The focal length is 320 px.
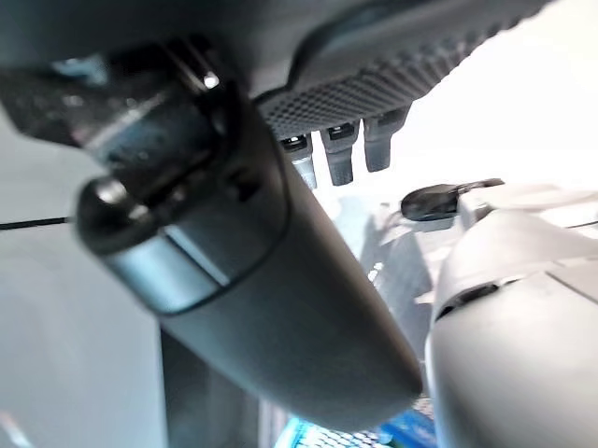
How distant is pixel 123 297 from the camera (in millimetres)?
471

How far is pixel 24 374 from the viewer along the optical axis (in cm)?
43.2

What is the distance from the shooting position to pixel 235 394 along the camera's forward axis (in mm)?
519

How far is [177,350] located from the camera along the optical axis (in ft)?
1.618

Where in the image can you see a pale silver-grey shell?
[515, 318]

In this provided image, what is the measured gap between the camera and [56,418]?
1.462 ft

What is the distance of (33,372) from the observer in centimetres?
43.5
